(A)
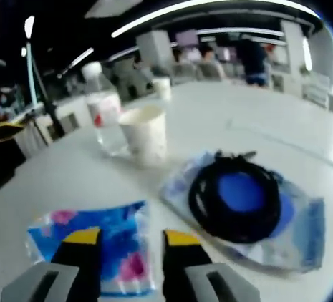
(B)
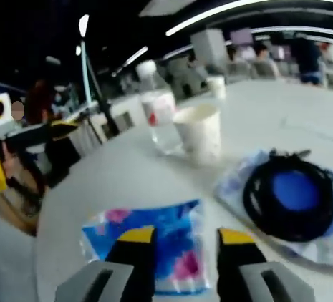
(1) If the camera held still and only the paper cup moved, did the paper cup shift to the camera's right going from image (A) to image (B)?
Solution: yes
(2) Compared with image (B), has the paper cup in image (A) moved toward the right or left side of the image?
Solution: left
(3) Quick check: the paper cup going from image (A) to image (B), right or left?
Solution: right
